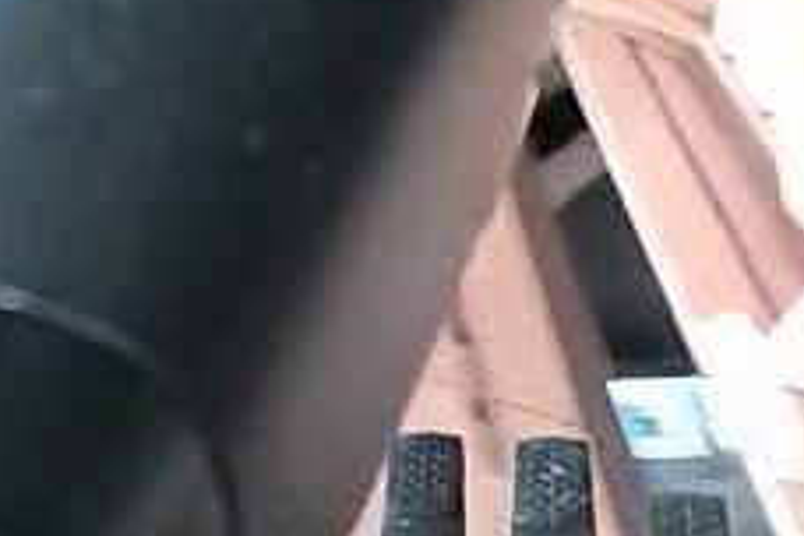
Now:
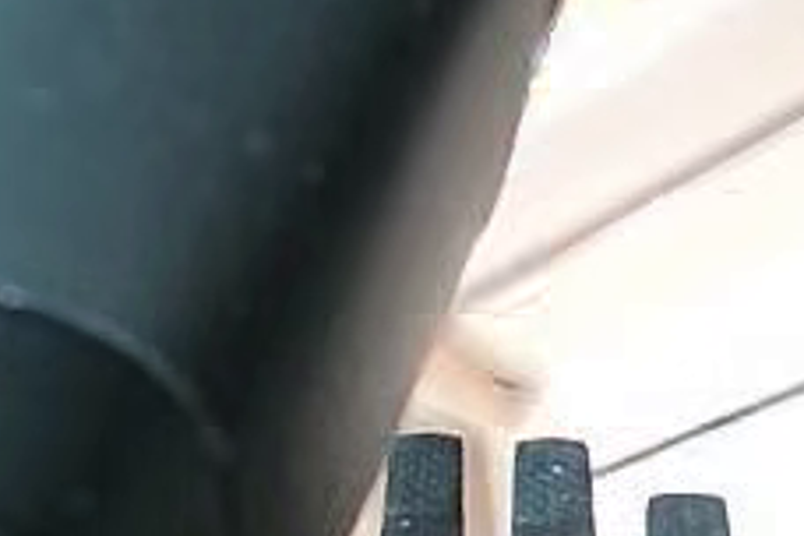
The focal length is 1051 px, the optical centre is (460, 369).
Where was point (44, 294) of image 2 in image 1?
on the gripper
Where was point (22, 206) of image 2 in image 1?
on the gripper
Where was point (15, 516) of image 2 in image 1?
on the gripper
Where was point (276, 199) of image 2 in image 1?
on the gripper
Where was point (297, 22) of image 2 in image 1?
on the gripper
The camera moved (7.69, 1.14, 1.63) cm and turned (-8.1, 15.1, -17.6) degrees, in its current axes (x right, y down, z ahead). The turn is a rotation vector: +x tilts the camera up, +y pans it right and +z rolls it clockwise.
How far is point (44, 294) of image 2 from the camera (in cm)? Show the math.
Same point in image 1: it moves with the camera, so can't triangulate
Depth ≈ 4.6 cm
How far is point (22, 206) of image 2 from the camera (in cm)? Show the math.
Same point in image 1: it moves with the camera, so can't triangulate
Depth ≈ 4.8 cm
